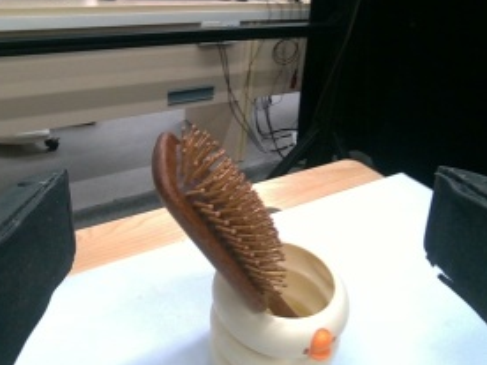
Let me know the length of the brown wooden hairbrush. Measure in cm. 12.2 centimeters.
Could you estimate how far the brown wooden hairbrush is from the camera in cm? 21.2 centimeters.
